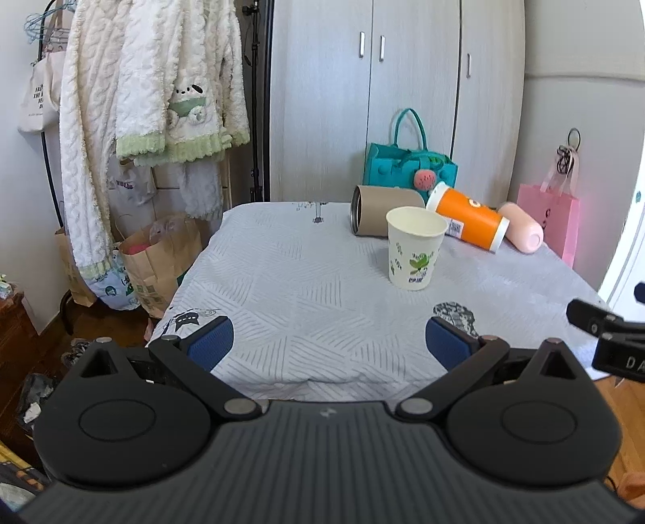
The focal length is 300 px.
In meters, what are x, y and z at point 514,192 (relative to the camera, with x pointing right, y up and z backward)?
(0.862, 0.262, -1.167)

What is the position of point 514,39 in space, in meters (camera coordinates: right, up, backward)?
(0.813, 0.903, -0.857)

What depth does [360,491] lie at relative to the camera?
0.122 ft

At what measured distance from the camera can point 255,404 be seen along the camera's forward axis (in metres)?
0.06

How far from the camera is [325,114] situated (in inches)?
38.45

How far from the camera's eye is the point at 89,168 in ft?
2.14

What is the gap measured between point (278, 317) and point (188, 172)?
2.875 ft

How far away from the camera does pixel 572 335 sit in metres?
0.26

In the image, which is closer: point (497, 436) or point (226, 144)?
point (497, 436)

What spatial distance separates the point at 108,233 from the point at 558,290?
1098mm

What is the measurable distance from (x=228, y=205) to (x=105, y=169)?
575 millimetres

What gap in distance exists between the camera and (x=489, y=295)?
33.6 centimetres

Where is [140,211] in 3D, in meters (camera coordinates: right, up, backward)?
(-0.844, 0.176, -1.178)

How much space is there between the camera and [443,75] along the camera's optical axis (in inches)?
36.89

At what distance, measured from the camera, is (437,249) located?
31.4 cm

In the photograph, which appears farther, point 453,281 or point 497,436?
point 453,281

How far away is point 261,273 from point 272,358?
0.14 m

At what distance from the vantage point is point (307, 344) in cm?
25.8

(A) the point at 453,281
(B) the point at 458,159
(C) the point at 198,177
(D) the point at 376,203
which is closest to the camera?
(A) the point at 453,281

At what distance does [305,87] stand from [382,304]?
0.87m

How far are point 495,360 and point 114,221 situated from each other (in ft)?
5.07

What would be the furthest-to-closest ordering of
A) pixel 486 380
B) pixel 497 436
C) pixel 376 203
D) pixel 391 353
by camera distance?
pixel 376 203 → pixel 391 353 → pixel 486 380 → pixel 497 436

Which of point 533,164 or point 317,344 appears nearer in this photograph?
point 317,344
